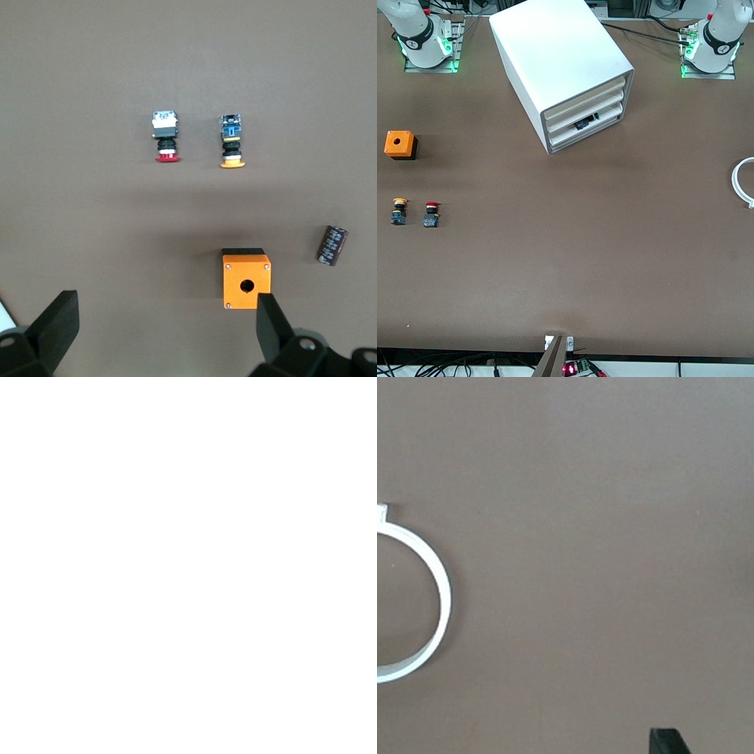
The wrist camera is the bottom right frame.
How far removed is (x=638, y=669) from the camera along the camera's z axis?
1.967ft

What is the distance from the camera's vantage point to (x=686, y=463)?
1.846 ft

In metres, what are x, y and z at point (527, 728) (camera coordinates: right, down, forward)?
(-0.040, 0.167, 0.600)

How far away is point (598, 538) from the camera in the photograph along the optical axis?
568 millimetres

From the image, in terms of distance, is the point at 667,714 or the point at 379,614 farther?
the point at 667,714

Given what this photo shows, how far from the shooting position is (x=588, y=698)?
60.0cm

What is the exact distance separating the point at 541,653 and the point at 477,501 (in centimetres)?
16.6

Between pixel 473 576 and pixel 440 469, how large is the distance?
0.110 meters

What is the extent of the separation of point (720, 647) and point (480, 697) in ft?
0.823

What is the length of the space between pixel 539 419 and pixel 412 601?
21.8 cm

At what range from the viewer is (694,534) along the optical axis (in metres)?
0.577

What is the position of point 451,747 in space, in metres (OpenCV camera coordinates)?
(-0.119, 0.188, 0.595)

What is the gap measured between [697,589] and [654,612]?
4.8 cm

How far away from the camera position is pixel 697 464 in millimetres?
564

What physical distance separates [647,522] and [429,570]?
220mm

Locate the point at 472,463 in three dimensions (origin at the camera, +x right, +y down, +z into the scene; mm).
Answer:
(-90, -99, 540)

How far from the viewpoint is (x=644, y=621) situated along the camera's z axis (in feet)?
1.937

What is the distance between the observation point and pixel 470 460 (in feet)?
1.769

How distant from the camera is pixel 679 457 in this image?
561 millimetres

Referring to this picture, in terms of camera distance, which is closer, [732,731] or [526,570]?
[526,570]

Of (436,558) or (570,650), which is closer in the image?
(436,558)
